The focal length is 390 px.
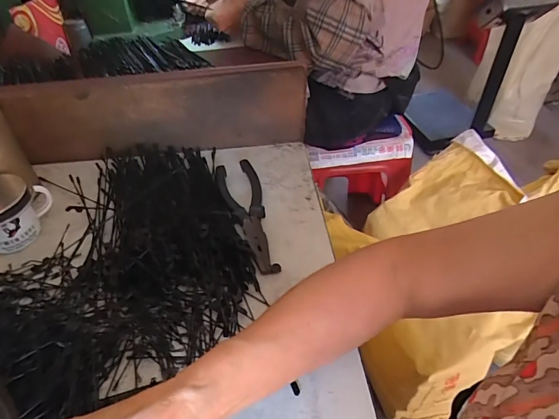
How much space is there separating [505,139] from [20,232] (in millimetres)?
1976

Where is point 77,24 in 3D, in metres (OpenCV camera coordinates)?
(-0.460, -0.421, 0.865)

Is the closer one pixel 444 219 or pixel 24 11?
pixel 24 11

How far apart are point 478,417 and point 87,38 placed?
1002 millimetres

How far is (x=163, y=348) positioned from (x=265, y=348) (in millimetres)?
131

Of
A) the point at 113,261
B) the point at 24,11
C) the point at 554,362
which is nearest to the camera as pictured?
the point at 554,362

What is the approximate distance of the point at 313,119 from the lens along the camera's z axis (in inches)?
35.22

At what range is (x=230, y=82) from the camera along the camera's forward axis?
0.527m

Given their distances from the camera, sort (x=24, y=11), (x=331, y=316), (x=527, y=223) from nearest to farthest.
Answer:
1. (x=527, y=223)
2. (x=331, y=316)
3. (x=24, y=11)

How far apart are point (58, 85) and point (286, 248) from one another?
0.370m

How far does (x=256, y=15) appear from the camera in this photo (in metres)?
0.820

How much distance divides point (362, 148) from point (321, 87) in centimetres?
20.1

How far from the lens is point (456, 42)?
90.55 inches

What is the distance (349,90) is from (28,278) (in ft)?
2.481

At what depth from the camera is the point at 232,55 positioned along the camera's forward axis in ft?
2.854

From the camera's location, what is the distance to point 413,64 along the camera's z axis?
928 mm

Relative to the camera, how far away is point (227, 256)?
0.408 meters

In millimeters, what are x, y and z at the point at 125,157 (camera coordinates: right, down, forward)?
(-223, -75, 552)

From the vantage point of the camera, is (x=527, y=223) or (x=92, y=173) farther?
(x=92, y=173)

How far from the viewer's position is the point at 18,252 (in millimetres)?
436

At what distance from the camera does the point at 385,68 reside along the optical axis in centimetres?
88.7

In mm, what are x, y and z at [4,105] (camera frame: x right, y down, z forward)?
(-367, -139, 498)

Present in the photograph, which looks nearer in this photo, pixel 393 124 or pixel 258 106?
pixel 258 106
